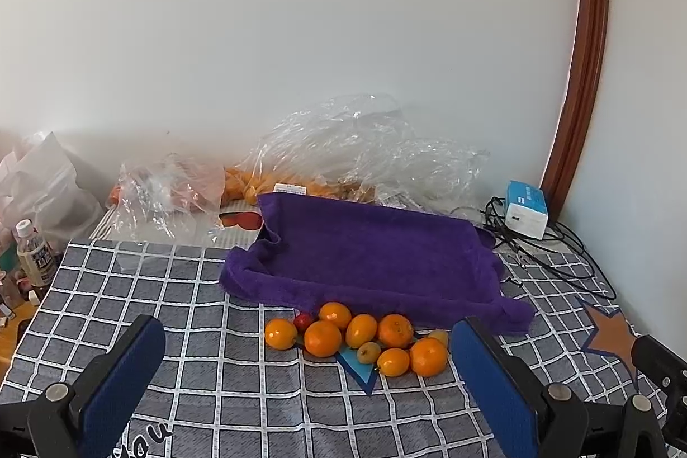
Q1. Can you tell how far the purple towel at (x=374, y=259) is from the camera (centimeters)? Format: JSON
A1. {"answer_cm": 48.5}

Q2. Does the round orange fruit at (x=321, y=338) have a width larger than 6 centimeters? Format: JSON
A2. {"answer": false}

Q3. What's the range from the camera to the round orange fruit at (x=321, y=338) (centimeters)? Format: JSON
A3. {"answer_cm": 33.7}

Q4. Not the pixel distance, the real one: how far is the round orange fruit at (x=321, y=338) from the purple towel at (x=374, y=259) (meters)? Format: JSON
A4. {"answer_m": 0.180}

